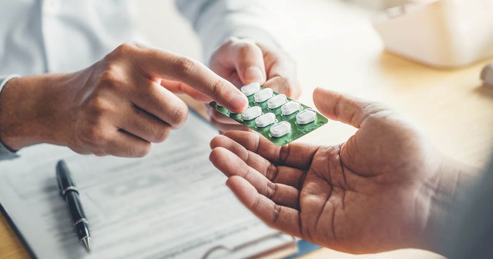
The distance from the camera to the green blister pack near (274, 115) is 54.4 cm.
The pen near (73, 203) sits 55.3 cm from the camera.
The pen near (73, 203) has a width of 1.1 cm.
